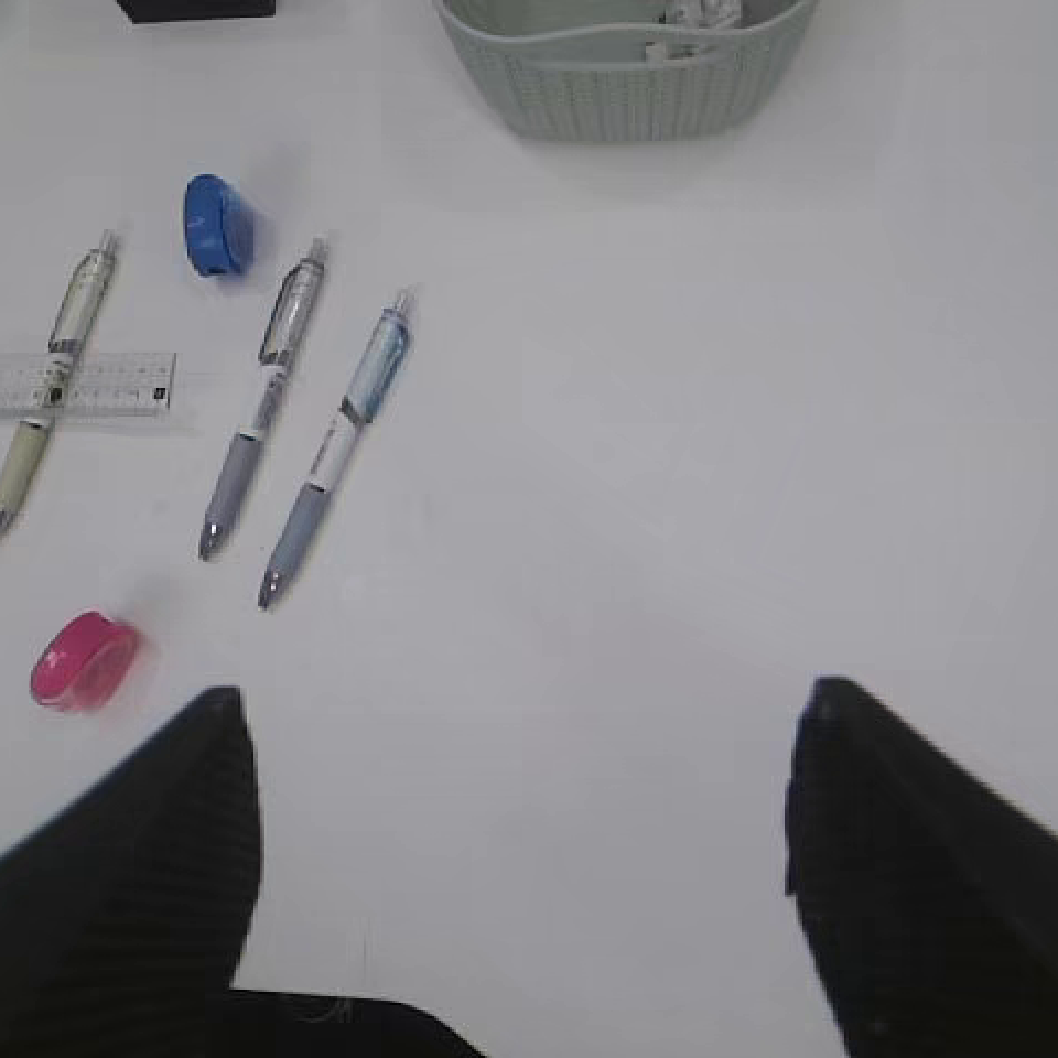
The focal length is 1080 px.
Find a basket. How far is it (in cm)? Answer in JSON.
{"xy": [563, 67], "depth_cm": 40.8}
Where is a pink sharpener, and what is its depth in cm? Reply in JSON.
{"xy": [84, 662], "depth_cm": 42.9}
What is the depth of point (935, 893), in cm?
8.4
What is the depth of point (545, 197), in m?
0.483
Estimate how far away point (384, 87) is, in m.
0.504
